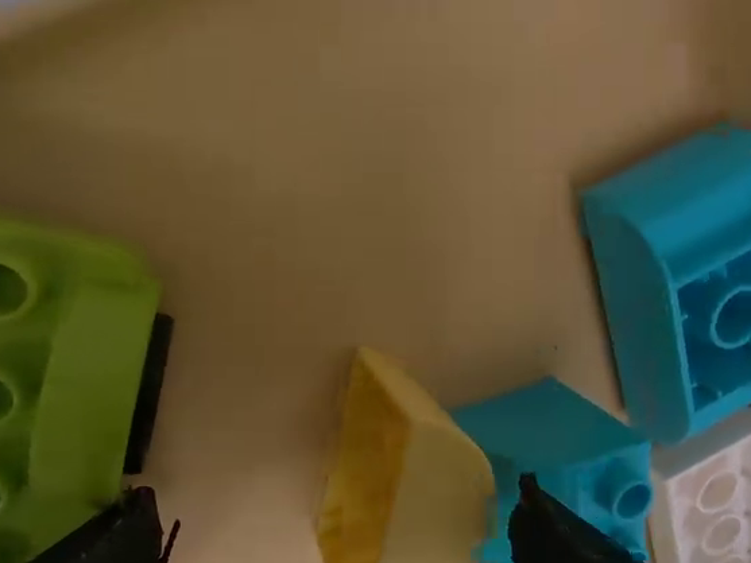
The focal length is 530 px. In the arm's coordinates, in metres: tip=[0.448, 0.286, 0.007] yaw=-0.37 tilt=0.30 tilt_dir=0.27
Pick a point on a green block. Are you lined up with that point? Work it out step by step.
Green block: at (92, 392)
Spot straight below the gripper: (333, 517)
Offset right in the picture ≈ -0.037 m
Offset up in the picture ≈ 0.029 m
Picture right, in the arm's axes = (cos(yaw), sin(yaw)) = (cos(-0.37), sin(-0.37)) = (0.932, -0.362)
Picture up, in the arm's axes = (-sin(yaw), cos(yaw)) = (0.362, 0.932)
Move = offset right × picture right + offset up × picture up = -0.037 × (0.932, -0.362) + 0.029 × (0.362, 0.932) = (-0.024, 0.040) m
Goal = tip + move = (0.448, 0.286) + (-0.024, 0.040) = (0.424, 0.326) m
Length of the move = √((-0.024)² + 0.040²) = 0.047 m
Lined up (within 0.02 m)? 0.047 ≥ 0.02, so no
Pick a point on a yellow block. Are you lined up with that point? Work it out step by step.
Yellow block: at (419, 519)
Spot straight below the gripper: (333, 517)
Offset right in the picture ≈ 0.011 m
Offset up in the picture ≈ 0.007 m
Picture right, in the arm's axes = (cos(yaw), sin(yaw)) = (cos(-0.37), sin(-0.37)) = (0.932, -0.362)
Picture up, in the arm's axes = (-sin(yaw), cos(yaw)) = (0.362, 0.932)
Move = offset right × picture right + offset up × picture up = 0.011 × (0.932, -0.362) + 0.007 × (0.362, 0.932) = (0.013, 0.003) m
Goal = tip + move = (0.448, 0.286) + (0.013, 0.003) = (0.461, 0.289) m
Length of the move = √(0.013² + 0.003²) = 0.013 m
Lined up (within 0.02 m)? 0.013 < 0.02, so yes
